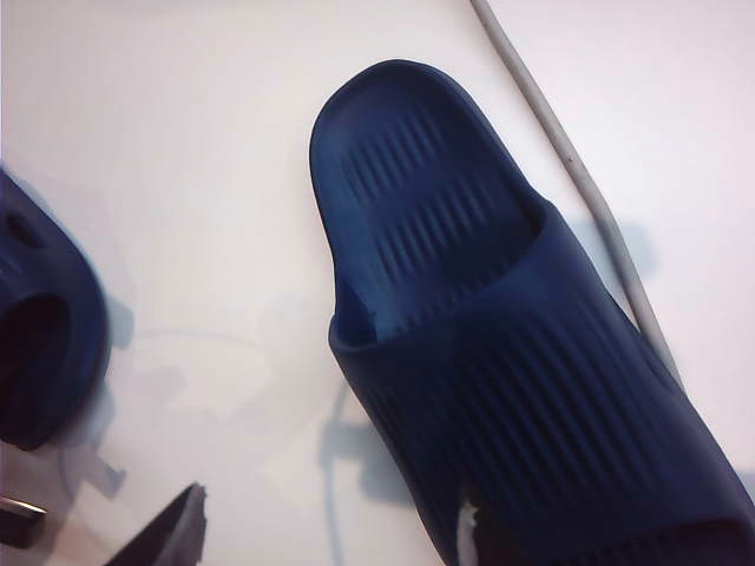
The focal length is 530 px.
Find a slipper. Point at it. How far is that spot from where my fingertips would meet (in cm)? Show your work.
Where the fingertips would meet: at (334, 490), depth ≈ 9.6 cm
Slipper: at (520, 403), depth ≈ 16.9 cm
Forward = object depth - fingertip depth = 16.9 - 9.6 = 7.3 cm
Right of the fingertips ≈ 5.2 cm
Down from the fingertips ≈ 0.1 cm
Straight-line distance = √(forward² + right² + down²) = √(7.3² + 5.2² + 0.1²) = 9.0 cm
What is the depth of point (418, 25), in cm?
29.8
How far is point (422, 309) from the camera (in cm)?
23.7
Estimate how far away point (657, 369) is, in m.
0.186
